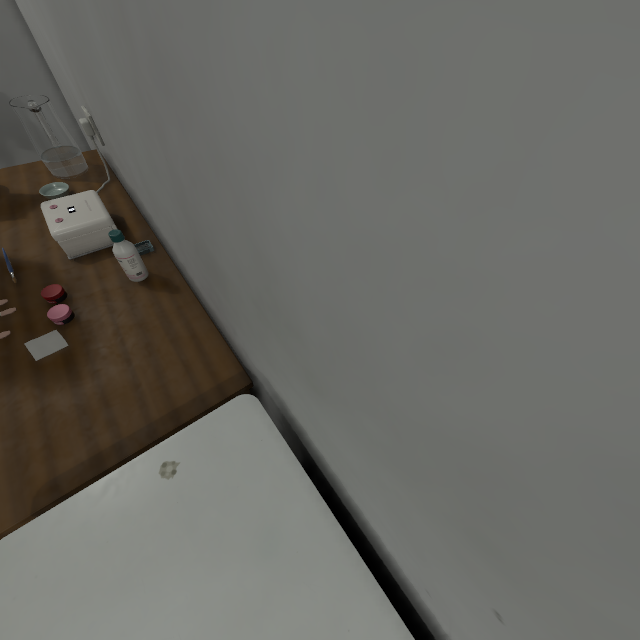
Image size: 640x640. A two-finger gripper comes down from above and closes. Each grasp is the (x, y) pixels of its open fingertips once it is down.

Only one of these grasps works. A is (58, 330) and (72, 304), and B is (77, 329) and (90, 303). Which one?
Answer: A

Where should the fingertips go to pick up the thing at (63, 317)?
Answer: [[48, 325], [78, 308]]

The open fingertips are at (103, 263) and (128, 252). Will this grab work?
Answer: No

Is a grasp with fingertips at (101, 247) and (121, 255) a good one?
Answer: No

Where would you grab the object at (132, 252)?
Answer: [[109, 248], [133, 241]]

